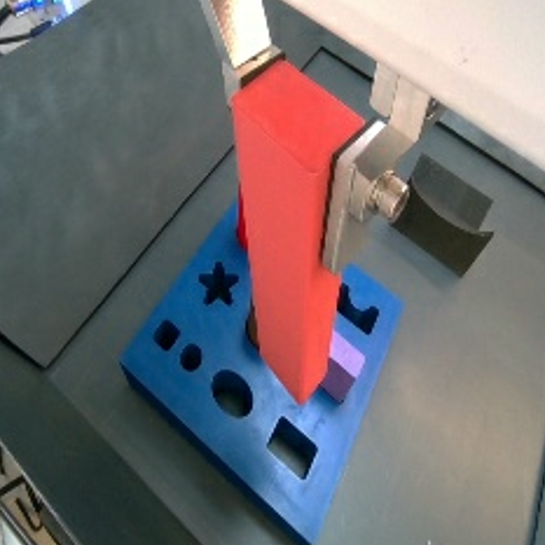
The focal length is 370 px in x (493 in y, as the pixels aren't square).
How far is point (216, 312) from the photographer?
0.400 meters

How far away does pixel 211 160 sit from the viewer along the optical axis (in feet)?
1.796

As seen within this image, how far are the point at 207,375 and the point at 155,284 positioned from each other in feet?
0.463

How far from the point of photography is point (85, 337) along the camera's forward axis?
42.2 centimetres

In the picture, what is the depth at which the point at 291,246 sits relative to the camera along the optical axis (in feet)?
0.474

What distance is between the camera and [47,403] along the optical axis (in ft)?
1.129

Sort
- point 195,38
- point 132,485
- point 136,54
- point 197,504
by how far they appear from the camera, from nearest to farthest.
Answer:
1. point 132,485
2. point 197,504
3. point 136,54
4. point 195,38

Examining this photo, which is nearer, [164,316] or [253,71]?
[253,71]

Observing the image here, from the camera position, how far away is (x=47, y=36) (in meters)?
0.393

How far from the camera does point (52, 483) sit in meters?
0.244

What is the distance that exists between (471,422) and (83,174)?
1.665ft

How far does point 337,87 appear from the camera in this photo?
0.682 metres

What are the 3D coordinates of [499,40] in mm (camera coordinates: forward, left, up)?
(67, -42, 32)

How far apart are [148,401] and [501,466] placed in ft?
1.332

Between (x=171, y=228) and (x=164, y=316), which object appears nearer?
(x=164, y=316)

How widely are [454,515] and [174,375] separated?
0.319 meters

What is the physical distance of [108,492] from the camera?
0.296 m

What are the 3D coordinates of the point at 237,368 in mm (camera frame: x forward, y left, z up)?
(376, 36, -74)

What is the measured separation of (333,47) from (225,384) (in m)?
0.553

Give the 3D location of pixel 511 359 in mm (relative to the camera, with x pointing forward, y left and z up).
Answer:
(478, -316, -86)

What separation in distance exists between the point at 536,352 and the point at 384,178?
50.5 centimetres

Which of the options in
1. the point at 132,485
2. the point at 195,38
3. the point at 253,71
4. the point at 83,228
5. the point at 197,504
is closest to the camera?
the point at 253,71

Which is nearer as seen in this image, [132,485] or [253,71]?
[253,71]
